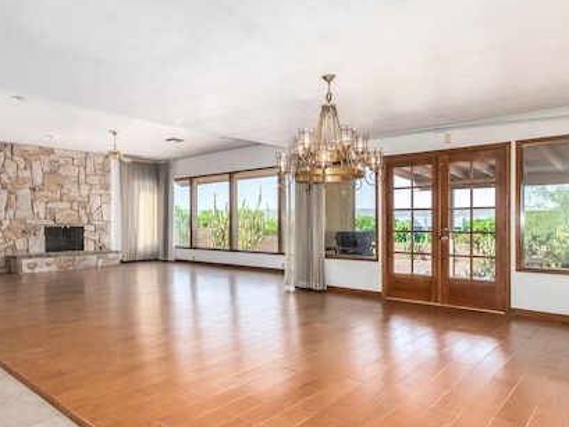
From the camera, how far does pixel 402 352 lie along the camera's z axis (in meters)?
3.93

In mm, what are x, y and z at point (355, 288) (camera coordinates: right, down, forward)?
(1139, 1250, 7027)

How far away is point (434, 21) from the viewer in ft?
9.92

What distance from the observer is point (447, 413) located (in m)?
2.72

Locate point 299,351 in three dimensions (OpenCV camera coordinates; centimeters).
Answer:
(13, 127, 383)

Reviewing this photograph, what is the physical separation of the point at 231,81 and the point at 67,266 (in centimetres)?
746

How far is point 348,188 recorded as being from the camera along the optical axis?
288 inches

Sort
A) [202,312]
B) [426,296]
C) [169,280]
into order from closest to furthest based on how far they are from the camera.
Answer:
[202,312], [426,296], [169,280]

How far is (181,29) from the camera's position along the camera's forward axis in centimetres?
293

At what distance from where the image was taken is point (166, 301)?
19.4 feet

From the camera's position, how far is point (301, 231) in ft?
24.5

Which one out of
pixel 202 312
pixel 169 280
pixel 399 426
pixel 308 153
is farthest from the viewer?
pixel 169 280

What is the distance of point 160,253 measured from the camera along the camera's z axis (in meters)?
11.8

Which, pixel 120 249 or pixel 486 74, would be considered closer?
pixel 486 74

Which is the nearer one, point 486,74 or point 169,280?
point 486,74

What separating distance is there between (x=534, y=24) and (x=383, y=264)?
13.6ft

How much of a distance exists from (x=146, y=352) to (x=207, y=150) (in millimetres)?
7348

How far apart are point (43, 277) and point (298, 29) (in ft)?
24.8

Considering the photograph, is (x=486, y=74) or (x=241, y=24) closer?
(x=241, y=24)

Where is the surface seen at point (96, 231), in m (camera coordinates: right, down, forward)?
(-4.88, 0.47, 10.30)

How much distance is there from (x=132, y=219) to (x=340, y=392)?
9403mm

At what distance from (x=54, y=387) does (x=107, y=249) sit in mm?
8278

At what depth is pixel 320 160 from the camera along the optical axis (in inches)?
147
